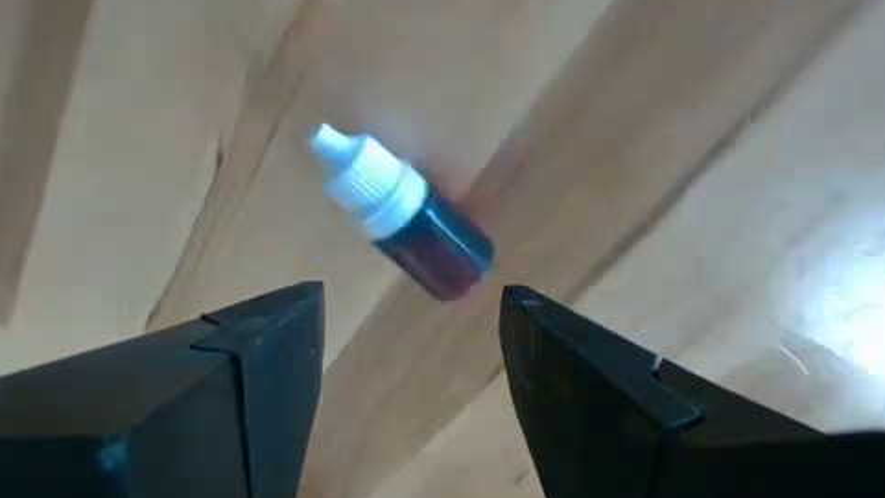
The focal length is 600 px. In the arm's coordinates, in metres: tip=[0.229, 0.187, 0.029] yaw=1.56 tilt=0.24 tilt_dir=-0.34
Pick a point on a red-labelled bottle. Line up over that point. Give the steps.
Red-labelled bottle: at (415, 225)
Where the gripper would land: (420, 246)
Error right in the image ≈ -0.002 m
Error up in the image ≈ 0.006 m
Image right, in the arm's axes = (cos(yaw), sin(yaw)) = (cos(1.56), sin(1.56)) = (0.011, 1.000)
Image up, in the arm's axes = (-sin(yaw), cos(yaw)) = (-1.000, 0.011)
Move = error right * image right + error up * image up = -0.002 * (0.011, 1.000) + 0.006 * (-1.000, 0.011) = (-0.006, -0.002) m
Goal = tip + move = (0.229, 0.187) + (-0.006, -0.002) = (0.223, 0.185) m
Distance to move = sqrt((-0.006)^2 + (-0.002)^2) = 0.006 m
Lined up to begin with (within 0.02 m)? 0.006 < 0.02, so yes
